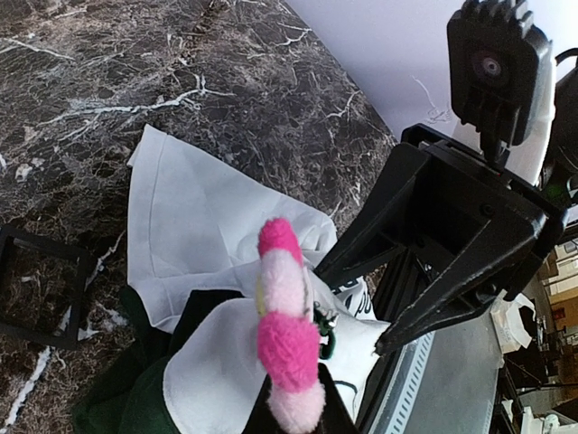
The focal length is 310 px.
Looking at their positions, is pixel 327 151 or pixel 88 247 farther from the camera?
pixel 327 151

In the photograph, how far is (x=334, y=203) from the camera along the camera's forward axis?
0.403 meters

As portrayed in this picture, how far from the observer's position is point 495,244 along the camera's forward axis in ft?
0.344

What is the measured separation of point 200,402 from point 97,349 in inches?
4.46

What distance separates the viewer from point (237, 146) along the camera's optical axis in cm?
33.1

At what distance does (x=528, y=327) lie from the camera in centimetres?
63.6

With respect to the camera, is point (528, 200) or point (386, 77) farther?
point (386, 77)

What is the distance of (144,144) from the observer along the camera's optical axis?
0.238 metres

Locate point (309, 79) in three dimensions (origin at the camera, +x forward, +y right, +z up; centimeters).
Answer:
(49.0, 4.1, 22.9)

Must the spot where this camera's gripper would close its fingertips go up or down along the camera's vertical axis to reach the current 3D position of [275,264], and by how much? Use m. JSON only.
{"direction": "up", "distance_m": 0.043}

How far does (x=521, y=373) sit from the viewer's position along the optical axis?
93.71 inches

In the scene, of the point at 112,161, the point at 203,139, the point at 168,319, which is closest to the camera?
the point at 168,319

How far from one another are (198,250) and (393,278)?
299 mm

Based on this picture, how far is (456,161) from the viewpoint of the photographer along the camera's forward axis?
13.5cm

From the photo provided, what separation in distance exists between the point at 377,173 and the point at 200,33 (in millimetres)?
357

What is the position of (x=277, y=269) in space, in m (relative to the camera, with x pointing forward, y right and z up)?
(0.067, -0.002, -0.012)

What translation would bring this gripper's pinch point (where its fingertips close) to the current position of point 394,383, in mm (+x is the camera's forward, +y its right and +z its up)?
(255, 140, -166)

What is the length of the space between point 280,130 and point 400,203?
0.915 feet

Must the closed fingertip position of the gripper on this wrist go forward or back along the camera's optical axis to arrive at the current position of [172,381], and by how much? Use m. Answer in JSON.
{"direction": "forward", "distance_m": 0.027}

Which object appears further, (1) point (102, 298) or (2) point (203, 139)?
(2) point (203, 139)

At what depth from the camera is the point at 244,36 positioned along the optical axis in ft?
1.384

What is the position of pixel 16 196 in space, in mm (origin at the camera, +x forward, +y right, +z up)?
(169, -199, 14)

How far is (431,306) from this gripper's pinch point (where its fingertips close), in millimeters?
59

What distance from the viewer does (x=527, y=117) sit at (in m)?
0.090

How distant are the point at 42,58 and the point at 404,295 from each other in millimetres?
539

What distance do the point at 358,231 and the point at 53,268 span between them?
0.202 meters

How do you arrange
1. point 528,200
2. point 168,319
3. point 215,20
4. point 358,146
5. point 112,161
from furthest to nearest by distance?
point 358,146 > point 215,20 > point 112,161 > point 168,319 > point 528,200
